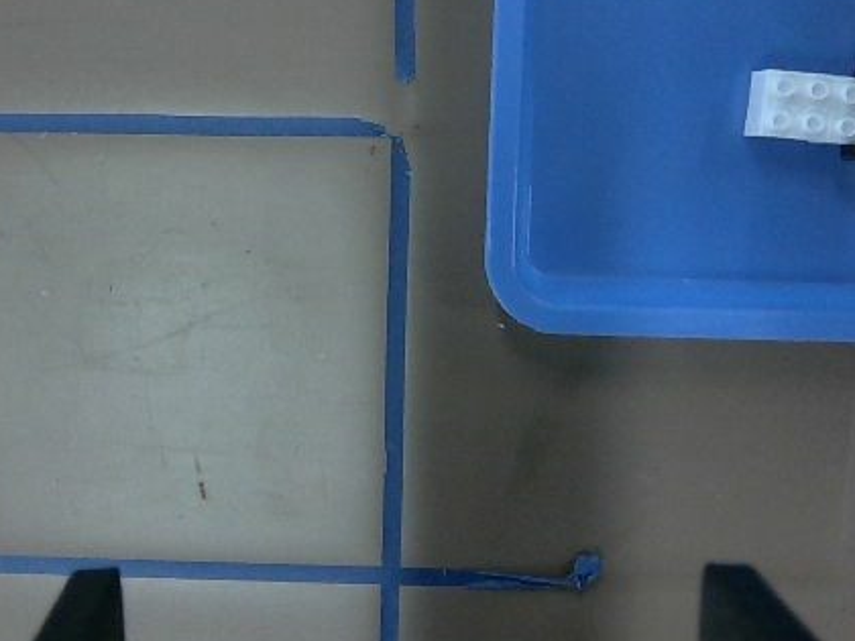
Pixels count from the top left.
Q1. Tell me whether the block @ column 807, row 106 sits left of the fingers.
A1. no

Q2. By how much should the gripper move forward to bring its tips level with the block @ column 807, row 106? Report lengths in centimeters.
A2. approx. 30.6 cm

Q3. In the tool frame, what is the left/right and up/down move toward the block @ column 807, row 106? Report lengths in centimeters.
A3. 20.8 cm to the right and 8.7 cm up

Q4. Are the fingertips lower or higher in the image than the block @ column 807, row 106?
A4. lower

